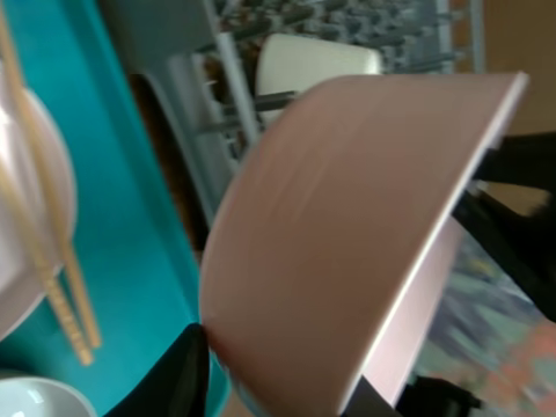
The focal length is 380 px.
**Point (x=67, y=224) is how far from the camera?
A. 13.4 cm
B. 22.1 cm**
B. 22.1 cm

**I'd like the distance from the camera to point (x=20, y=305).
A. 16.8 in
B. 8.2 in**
B. 8.2 in

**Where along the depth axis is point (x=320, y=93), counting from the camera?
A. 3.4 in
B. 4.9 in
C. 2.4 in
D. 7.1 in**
A. 3.4 in

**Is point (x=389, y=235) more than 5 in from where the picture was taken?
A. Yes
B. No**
B. No

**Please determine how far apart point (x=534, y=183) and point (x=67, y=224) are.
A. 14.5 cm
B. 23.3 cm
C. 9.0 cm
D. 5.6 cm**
B. 23.3 cm

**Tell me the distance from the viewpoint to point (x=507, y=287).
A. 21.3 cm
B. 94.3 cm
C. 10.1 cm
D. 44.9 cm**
B. 94.3 cm

